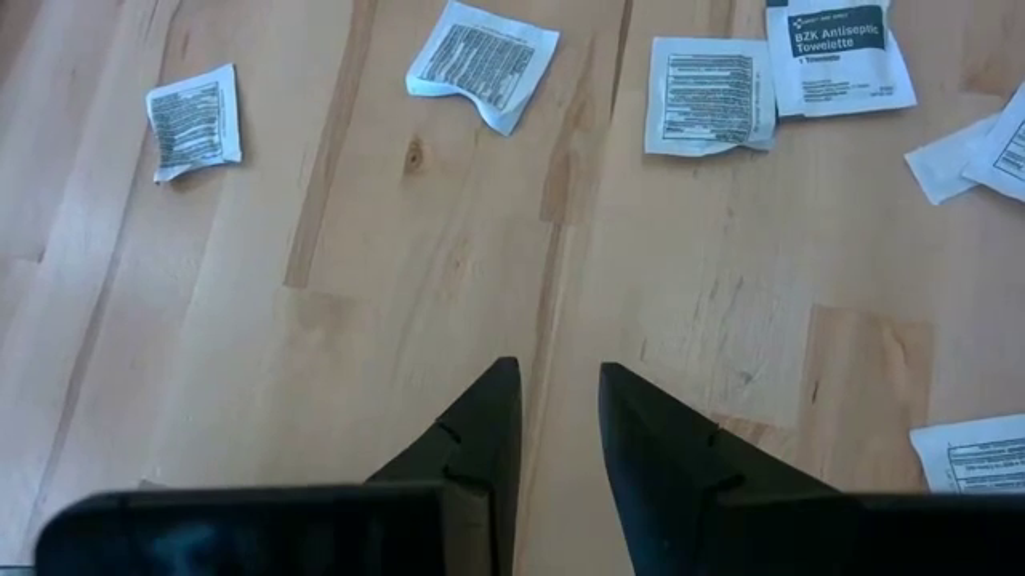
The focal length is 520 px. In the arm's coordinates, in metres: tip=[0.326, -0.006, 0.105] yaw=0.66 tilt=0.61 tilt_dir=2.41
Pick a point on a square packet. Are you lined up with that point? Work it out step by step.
Square packet: at (482, 61)
Spot straight below the gripper: (575, 402)
Offset right in the image ≈ -0.038 m
Offset up in the image ≈ 0.151 m
Image right, in the arm's axes = (cos(yaw), sin(yaw)) = (cos(0.66), sin(0.66)) = (0.790, 0.613)
Image up, in the arm's axes = (-sin(yaw), cos(yaw)) = (-0.613, 0.790)
Move = offset right × image right + offset up × image up = -0.038 × (0.790, 0.613) + 0.151 × (-0.613, 0.790) = (-0.123, 0.096) m
New position = tip + move = (0.326, -0.006) + (-0.123, 0.096) = (0.203, 0.090) m
Distance to move = √((-0.123)² + 0.096²) = 0.156 m
Lined up (within 0.02 m)? 0.156 ≥ 0.02, so no
